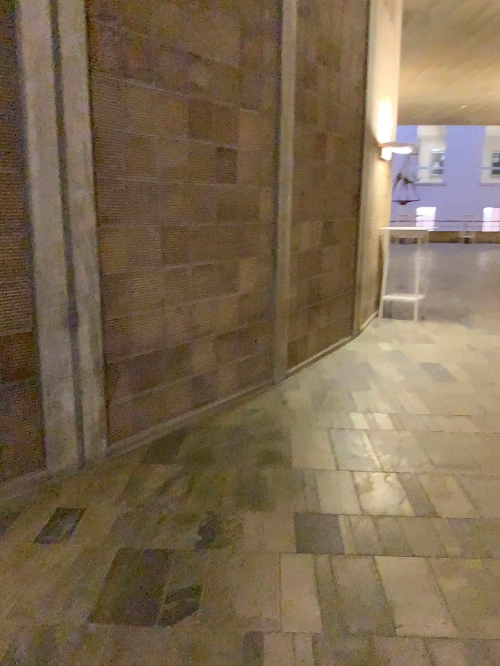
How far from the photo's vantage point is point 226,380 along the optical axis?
4.07m

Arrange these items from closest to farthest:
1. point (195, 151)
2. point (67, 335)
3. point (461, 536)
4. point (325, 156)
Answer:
point (461, 536), point (67, 335), point (195, 151), point (325, 156)

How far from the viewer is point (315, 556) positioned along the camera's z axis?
2.31 meters

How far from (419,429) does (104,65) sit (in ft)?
9.40

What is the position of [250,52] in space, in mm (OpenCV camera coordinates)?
(7, -1892, 3828)

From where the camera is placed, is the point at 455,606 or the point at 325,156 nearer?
the point at 455,606

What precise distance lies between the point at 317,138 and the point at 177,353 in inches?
92.2

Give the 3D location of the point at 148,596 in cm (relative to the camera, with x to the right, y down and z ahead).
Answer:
(-38, 101, 207)

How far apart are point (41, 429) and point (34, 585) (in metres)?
0.90

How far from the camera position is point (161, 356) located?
3.47 m

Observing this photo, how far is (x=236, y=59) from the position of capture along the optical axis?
12.2 feet

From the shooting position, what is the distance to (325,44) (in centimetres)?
467

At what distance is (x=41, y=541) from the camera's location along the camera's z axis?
7.91 feet

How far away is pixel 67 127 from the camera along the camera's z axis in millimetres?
2717

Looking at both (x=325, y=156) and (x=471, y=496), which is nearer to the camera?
(x=471, y=496)

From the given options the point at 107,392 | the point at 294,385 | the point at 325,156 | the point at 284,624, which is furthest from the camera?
the point at 325,156

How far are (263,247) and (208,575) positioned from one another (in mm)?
2596

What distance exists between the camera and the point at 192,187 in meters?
3.50

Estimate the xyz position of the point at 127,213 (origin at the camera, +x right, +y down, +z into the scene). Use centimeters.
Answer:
(-68, -63, 310)

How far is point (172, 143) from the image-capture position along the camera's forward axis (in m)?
3.30

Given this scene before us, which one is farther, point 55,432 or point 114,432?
point 114,432

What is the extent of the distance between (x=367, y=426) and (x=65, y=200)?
2.34 meters

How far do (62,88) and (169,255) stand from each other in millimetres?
1103
